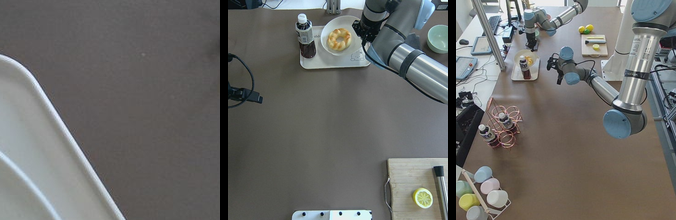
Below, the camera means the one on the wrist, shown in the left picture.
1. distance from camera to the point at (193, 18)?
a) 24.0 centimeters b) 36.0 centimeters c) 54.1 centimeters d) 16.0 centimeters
a
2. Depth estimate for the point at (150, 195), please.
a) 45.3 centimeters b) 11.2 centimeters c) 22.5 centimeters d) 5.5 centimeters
c
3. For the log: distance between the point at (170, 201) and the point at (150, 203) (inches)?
0.4 inches.
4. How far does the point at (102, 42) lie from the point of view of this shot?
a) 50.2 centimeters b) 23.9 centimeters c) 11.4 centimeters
b
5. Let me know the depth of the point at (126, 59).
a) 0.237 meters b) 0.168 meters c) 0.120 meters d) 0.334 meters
a
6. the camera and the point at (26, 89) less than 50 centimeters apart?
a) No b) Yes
b
